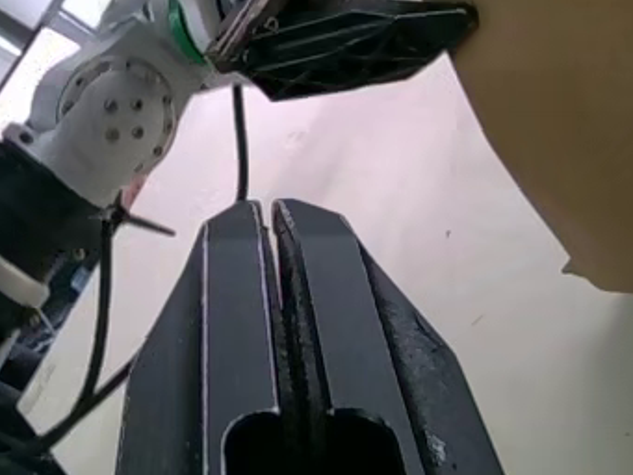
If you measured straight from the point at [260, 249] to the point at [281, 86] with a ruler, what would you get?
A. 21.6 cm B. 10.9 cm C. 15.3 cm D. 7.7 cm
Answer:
C
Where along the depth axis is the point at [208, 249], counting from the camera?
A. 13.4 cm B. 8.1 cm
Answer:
B
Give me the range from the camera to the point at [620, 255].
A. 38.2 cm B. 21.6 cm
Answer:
B
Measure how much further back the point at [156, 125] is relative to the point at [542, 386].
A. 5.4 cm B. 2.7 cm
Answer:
A
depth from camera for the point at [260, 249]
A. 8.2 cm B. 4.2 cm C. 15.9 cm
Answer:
A
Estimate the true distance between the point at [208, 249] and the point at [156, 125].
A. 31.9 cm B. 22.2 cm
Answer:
B
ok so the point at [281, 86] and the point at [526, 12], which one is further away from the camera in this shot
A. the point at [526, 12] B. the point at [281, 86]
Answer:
B
